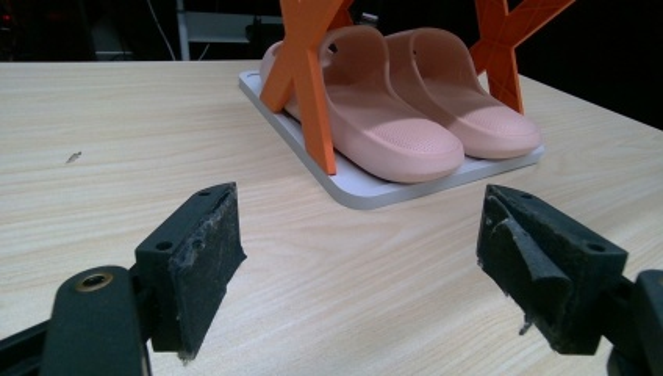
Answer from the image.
> Which is more close to camera, pixel (368, 196) or pixel (579, 119)?
pixel (368, 196)
> How far back from the lens is the orange support @ (308, 86)? A rough figure will do.
about 25 centimetres
> Depth to the slippers @ (407, 110), please. A rough figure will do.
about 30 centimetres
> Give the depth of pixel (205, 43) relative to the camera. A rough figure will do.
about 193 centimetres
> Can you measure the orange support @ (308, 86) to the slippers @ (407, 110)? A rough figure will do.
about 10 centimetres
> Compared to pixel (374, 185), how much farther from the lens is pixel (230, 54)? A rough figure will do.
about 177 centimetres
> distance from pixel (368, 196) to pixel (568, 133)? A rough figure will do.
about 33 centimetres
> Let me know the depth of pixel (568, 133). A rough figure will do.
about 42 centimetres
